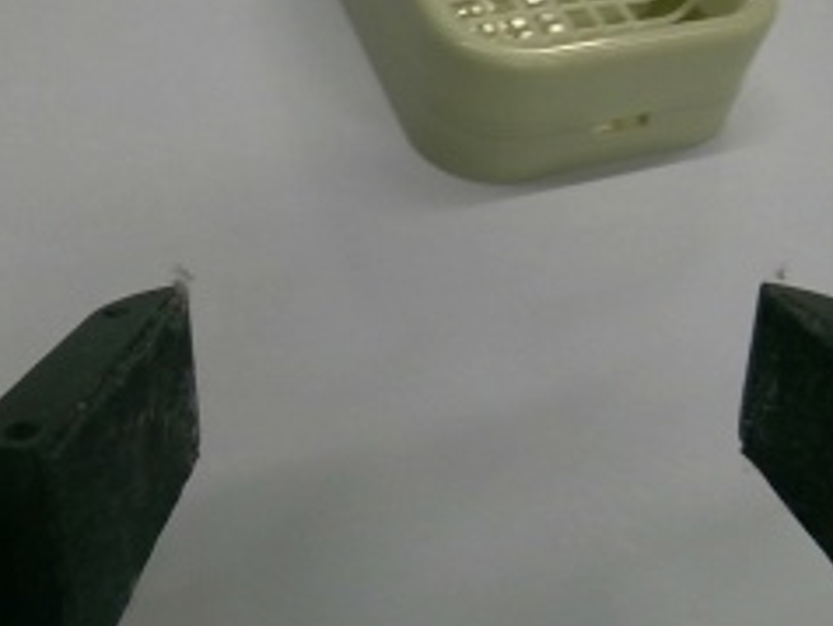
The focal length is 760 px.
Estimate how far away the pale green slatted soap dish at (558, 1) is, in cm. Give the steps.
True size ≈ 9.8 cm
Edge pixels: (355, 24), (768, 24)
Apparent size = 768 − 355 = 413 px
Depth = focal length × true size / apparent size = 760 × 9.8 / 413 = 18.0 cm
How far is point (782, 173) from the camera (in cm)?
18.5
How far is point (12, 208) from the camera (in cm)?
16.3
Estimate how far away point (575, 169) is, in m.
0.18
